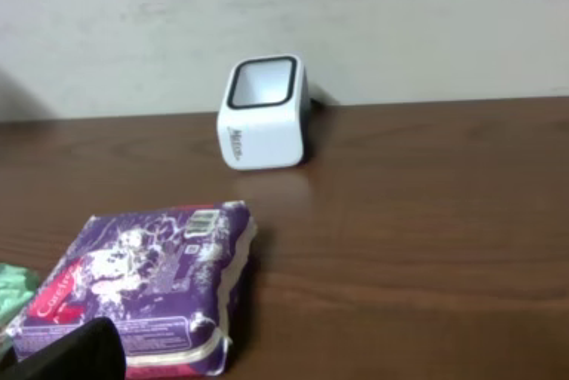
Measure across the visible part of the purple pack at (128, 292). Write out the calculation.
True size ≈ 12.3 cm
Opposite edges: (34, 297), (235, 288)
Size in pixels = sqrt((235 - 34)^2 + (297 - 288)^2) = 201 px
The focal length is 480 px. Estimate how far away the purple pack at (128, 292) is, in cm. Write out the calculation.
Distance = focal length * true size / size in pixels = 480 * 12.3 / 201 = 29.4 cm
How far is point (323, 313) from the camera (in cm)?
33.1
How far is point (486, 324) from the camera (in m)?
0.304
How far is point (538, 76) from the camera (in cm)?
56.9
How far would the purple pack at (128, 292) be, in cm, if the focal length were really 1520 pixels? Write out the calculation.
Distance = focal length * true size / size in pixels = 1520 * 12.3 / 201 = 93.0 cm
